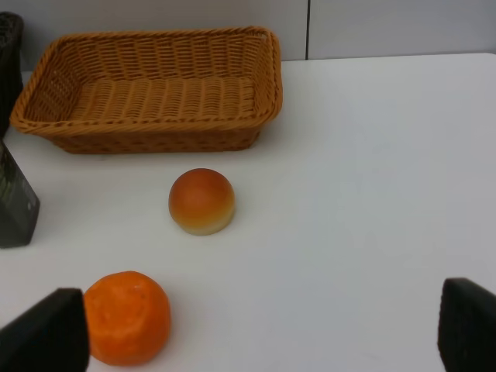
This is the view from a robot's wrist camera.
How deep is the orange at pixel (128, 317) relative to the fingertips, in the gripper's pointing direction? 19.7 centimetres
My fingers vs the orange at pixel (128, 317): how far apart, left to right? left by 9.6 centimetres
